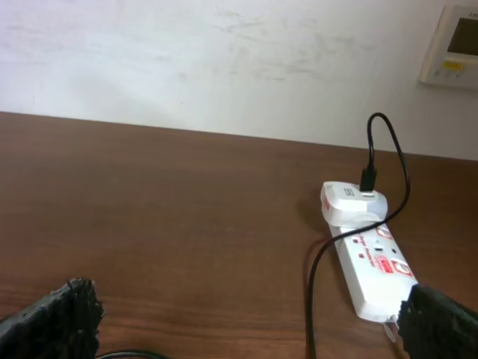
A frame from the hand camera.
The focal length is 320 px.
How big is the gap between the gripper tips and the strip at (375,274)? Use a full sentence.
=> The strip at (375,274) lies roughly 245 millimeters from the fingertips.
